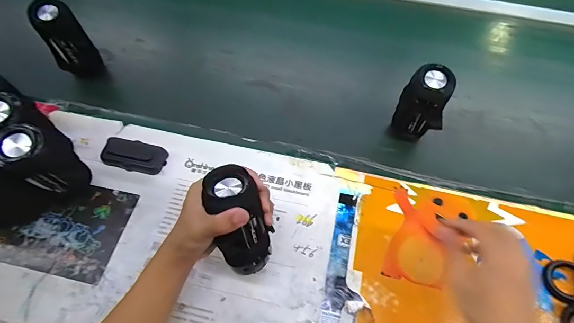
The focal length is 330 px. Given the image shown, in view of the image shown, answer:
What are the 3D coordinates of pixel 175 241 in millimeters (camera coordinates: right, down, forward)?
(-139, 100, 414)

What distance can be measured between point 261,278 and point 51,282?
1.020 ft

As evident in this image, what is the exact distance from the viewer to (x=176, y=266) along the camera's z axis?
40.7 cm

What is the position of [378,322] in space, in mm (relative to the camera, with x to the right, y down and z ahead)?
(129, 225, 464)

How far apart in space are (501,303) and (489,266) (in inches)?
1.45

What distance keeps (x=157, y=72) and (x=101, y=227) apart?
42.5 cm

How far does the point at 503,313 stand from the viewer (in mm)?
340

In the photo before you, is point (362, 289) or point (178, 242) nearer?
point (178, 242)

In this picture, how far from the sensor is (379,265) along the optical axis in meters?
0.502

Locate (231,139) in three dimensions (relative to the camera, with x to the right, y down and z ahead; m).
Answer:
(-0.103, -0.040, 0.611)

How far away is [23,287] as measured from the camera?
481 millimetres

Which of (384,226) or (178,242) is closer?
(178,242)

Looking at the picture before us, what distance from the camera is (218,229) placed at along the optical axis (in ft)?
1.221

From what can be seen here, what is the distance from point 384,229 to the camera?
0.527 meters

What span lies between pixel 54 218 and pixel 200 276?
26.1cm

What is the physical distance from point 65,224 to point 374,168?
20.47 inches

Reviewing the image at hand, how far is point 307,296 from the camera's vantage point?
48.2 cm

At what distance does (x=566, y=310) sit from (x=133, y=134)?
73.9 cm

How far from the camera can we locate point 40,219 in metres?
0.528

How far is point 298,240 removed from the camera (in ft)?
1.700

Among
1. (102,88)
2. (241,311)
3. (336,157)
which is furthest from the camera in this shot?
(102,88)

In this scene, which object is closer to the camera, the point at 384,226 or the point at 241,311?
the point at 241,311

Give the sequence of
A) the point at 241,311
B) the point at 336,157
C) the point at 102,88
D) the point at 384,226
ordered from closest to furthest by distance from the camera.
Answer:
1. the point at 241,311
2. the point at 384,226
3. the point at 336,157
4. the point at 102,88
